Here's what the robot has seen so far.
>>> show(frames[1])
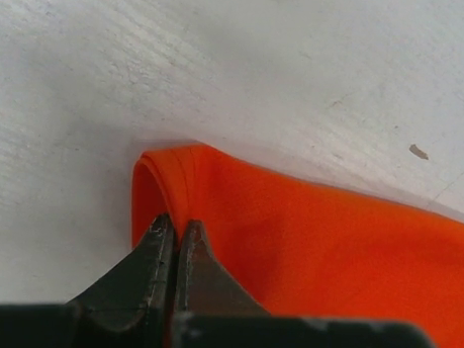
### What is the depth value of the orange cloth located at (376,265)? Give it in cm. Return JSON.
{"answer_cm": 21.4}

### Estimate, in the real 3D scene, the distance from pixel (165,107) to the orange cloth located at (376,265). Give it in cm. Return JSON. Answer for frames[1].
{"answer_cm": 12.7}

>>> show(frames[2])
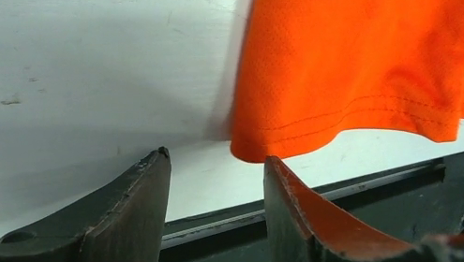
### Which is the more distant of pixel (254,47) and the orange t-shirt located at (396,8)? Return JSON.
{"answer": "orange t-shirt located at (396,8)"}

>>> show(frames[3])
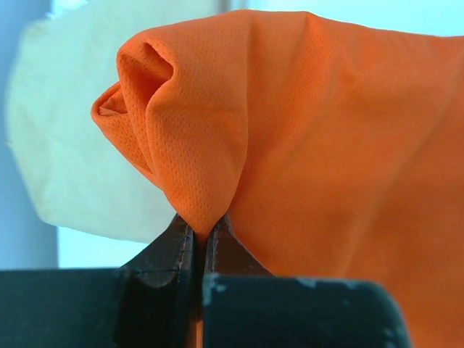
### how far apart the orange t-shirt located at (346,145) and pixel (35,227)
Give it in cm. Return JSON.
{"answer_cm": 45.4}

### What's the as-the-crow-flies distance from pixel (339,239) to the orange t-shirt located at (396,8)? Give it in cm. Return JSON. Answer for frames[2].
{"answer_cm": 12.7}

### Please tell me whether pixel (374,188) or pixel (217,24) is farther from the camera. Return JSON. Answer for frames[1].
{"answer": "pixel (374,188)"}

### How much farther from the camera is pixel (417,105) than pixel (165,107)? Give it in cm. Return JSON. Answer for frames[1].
{"answer_cm": 3.8}

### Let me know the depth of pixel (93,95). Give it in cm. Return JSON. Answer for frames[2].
{"answer_cm": 12.2}

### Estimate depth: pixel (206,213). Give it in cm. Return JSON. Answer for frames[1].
{"answer_cm": 17.7}

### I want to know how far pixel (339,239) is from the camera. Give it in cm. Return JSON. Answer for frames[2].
{"answer_cm": 7.5}

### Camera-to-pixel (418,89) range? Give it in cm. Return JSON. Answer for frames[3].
{"answer_cm": 17.0}

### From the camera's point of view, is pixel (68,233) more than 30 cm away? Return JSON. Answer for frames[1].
{"answer": false}

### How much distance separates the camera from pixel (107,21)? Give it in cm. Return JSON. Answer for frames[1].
{"answer_cm": 14.9}

